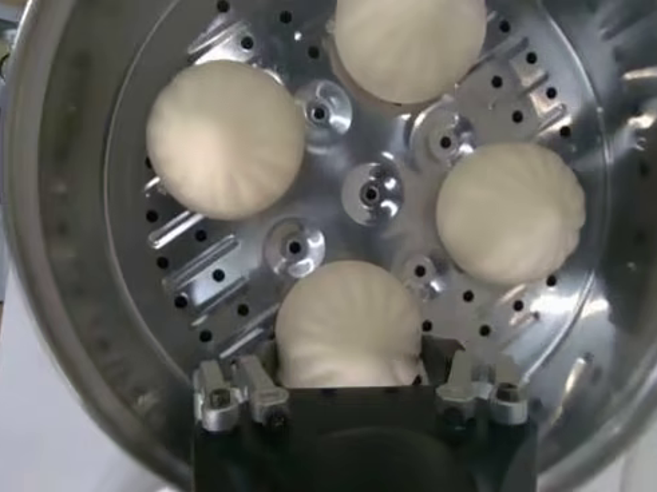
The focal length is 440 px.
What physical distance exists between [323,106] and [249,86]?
0.049m

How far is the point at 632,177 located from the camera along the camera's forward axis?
22.1cm

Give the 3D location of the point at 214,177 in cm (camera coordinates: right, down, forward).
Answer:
(-5.1, -3.1, 20.1)

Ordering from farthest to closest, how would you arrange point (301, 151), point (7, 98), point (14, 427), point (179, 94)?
point (14, 427), point (301, 151), point (179, 94), point (7, 98)

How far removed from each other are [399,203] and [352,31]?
9.0cm

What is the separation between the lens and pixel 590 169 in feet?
0.783

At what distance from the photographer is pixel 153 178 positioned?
0.238m

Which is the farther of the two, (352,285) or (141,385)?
(352,285)

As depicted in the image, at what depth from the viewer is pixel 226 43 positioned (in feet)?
0.776

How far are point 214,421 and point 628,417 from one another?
0.573ft

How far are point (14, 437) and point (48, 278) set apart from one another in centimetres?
31.3

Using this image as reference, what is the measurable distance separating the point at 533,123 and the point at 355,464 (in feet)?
0.668

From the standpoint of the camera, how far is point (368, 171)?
0.241 metres

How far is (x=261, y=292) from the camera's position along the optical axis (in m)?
0.244

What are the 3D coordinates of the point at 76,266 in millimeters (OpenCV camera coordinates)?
(-108, 9, 191)

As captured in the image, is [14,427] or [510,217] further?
[14,427]

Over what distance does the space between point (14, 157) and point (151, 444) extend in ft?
0.397

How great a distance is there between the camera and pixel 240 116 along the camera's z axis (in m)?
0.199

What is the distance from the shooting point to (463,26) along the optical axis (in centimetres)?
20.2

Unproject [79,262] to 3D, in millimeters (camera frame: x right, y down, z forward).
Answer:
(-108, 7, 193)

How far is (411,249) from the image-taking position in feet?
0.807

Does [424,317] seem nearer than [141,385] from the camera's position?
No

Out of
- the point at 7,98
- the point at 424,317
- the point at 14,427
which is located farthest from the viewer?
the point at 14,427
